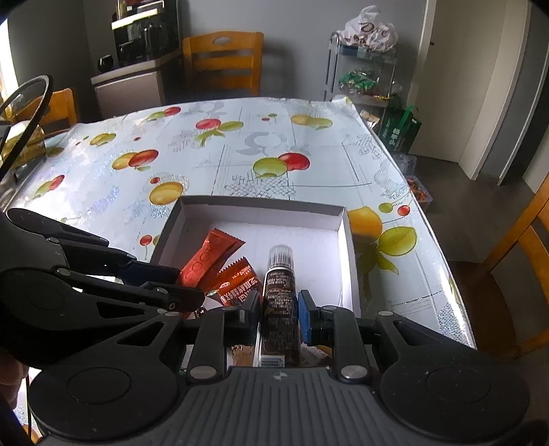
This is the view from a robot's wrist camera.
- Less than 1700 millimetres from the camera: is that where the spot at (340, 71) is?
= Yes
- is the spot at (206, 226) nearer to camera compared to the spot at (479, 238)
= Yes
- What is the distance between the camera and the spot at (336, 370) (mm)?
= 57
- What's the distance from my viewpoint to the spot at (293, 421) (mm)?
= 41
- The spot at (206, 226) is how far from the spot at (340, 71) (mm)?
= 1291
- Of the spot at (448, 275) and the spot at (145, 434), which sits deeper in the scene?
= spot at (448, 275)
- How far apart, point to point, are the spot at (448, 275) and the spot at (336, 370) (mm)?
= 236
